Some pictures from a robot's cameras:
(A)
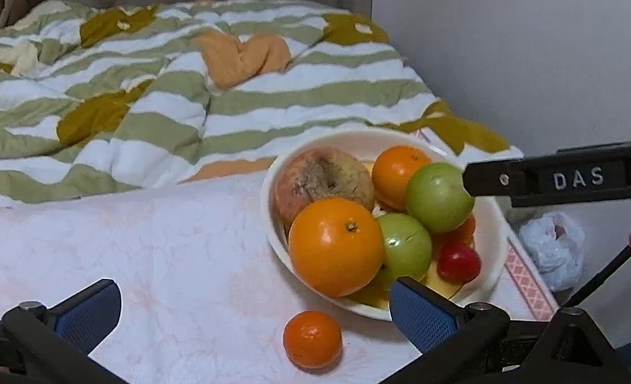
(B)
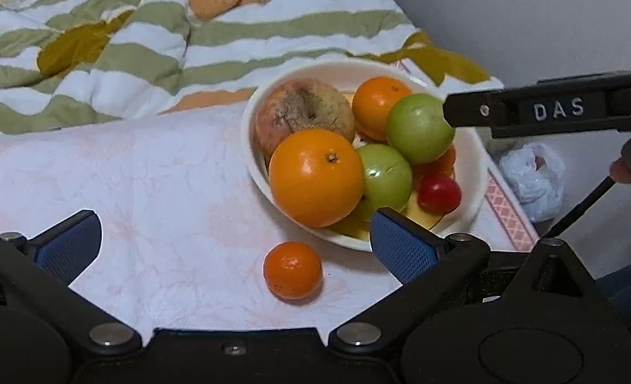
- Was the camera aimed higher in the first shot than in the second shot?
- yes
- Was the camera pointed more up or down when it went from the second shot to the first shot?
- up
